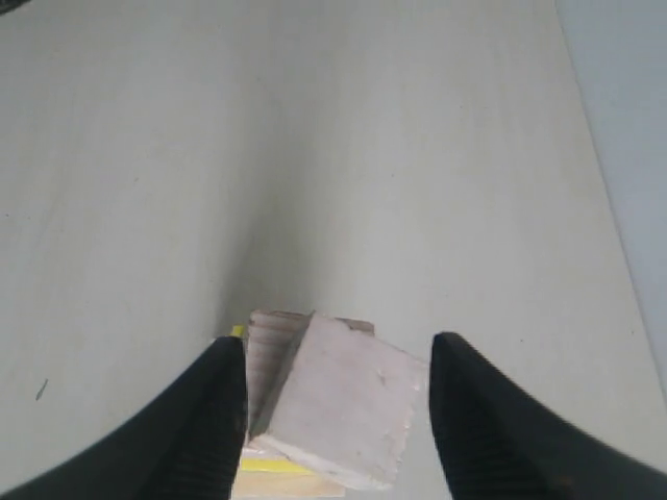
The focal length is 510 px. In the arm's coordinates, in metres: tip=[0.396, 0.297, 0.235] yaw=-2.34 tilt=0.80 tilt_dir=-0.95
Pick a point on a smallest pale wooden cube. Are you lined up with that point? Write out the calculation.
Smallest pale wooden cube: at (337, 411)
Where the gripper would land if lowered straight down: (313, 391)
Error right in the picture ~ 0.008 m
Error up in the picture ~ -0.005 m
Picture right, in the arm's axes = (cos(yaw), sin(yaw)) = (cos(-2.34), sin(-2.34)) = (-0.696, -0.718)
Picture up, in the arm's axes = (-sin(yaw), cos(yaw)) = (0.718, -0.696)
Move = error right * picture right + error up * picture up = 0.008 * (-0.696, -0.718) + (-0.005) * (0.718, -0.696) = (-0.009, -0.002) m
Goal = tip + move = (0.396, 0.297) + (-0.009, -0.002) = (0.387, 0.295) m
Distance to move = sqrt((-0.009)**2 + (-0.002)**2) = 0.009 m
Lined up (within 0.02 m)? 0.009 < 0.02, so yes
